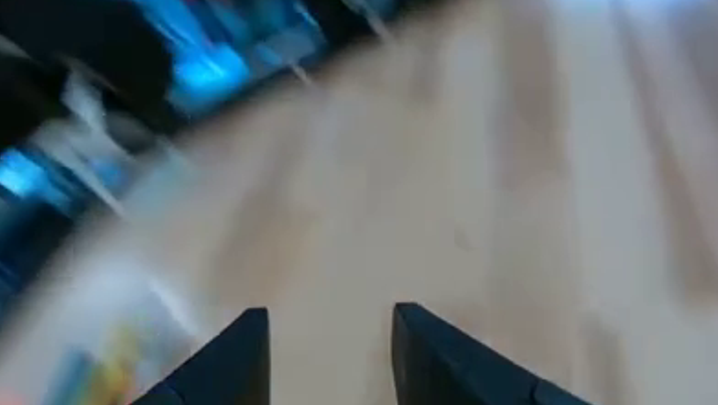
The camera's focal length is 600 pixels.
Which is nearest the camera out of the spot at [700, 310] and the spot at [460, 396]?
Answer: The spot at [460, 396]
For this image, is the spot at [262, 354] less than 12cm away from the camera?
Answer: Yep
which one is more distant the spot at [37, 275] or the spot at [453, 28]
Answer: The spot at [37, 275]
